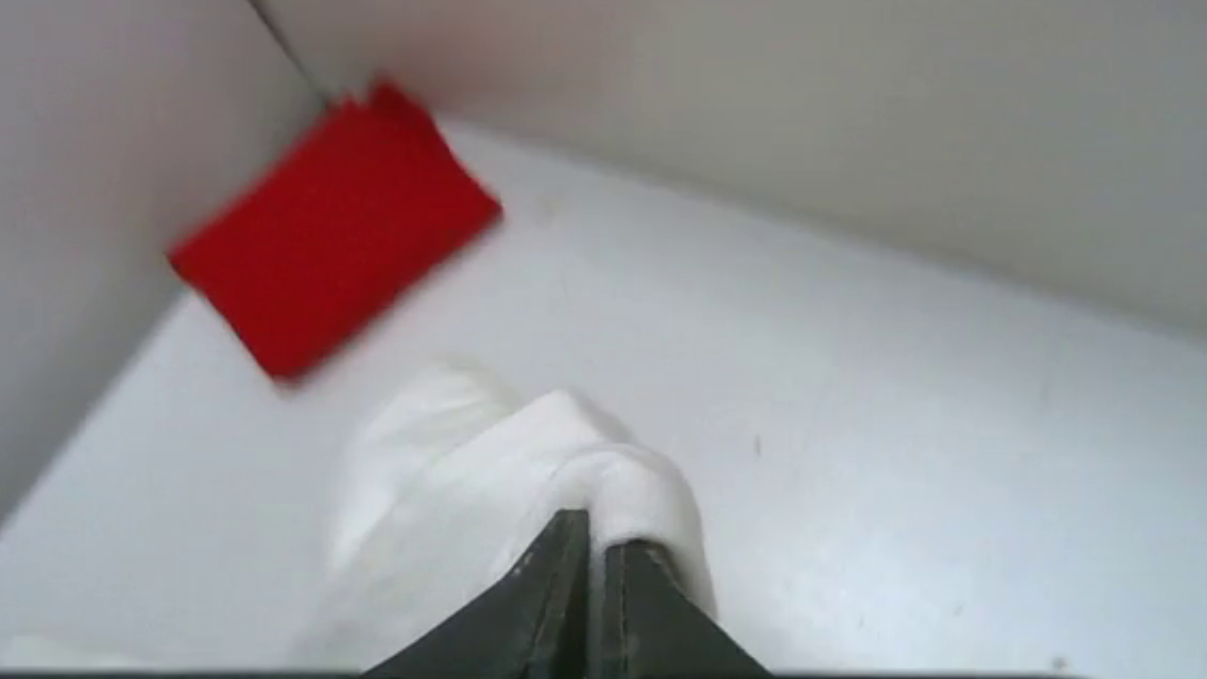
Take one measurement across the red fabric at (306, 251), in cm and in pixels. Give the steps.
Real size ≈ 23.8 cm
Opposite edges: (225, 317), (441, 142)
Size in the image = √((441 − 225)² + (317 − 142)²) = 278 px
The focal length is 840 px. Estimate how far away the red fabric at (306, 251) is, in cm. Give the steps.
Distance from the camera = focal length × real size / size in the image = 840 × 23.8 / 278 = 71.9 cm
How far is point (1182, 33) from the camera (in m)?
0.352
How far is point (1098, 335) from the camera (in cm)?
52.5
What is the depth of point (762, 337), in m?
0.594
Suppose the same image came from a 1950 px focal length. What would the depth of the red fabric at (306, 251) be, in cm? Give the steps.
Distance from the camera = focal length × real size / size in the image = 1950 × 23.8 / 278 = 166.9 cm
